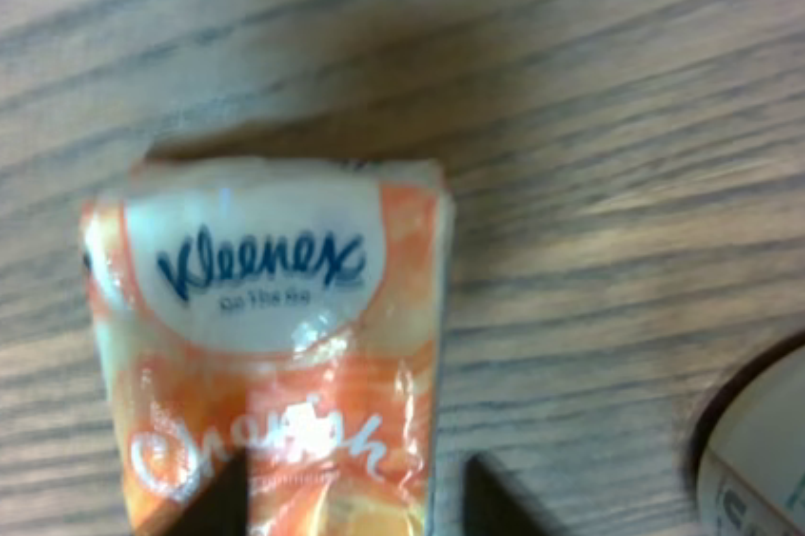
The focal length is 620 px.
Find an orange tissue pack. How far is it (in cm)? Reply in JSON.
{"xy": [267, 263], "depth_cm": 8.4}
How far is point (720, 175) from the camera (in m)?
0.109
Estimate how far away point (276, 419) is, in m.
0.090
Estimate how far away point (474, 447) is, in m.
0.129
